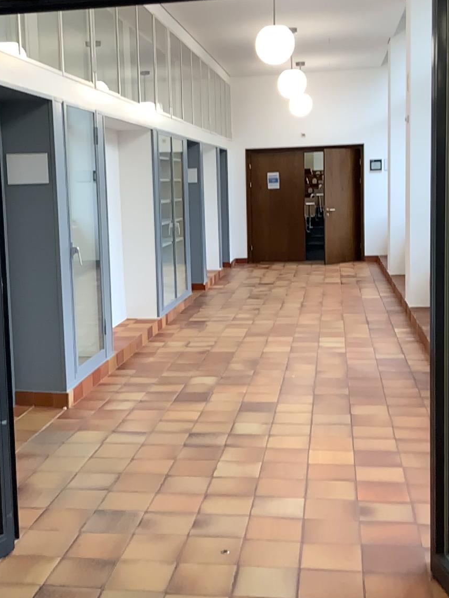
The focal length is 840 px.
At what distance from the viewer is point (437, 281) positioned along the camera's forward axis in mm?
3250

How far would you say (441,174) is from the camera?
3183 mm

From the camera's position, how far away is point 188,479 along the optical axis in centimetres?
439

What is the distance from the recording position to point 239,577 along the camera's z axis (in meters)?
3.31

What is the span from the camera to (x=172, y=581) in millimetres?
3279

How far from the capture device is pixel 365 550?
354cm

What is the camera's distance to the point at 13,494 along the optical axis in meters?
3.76

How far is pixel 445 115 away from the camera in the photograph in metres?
3.12

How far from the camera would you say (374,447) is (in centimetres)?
485
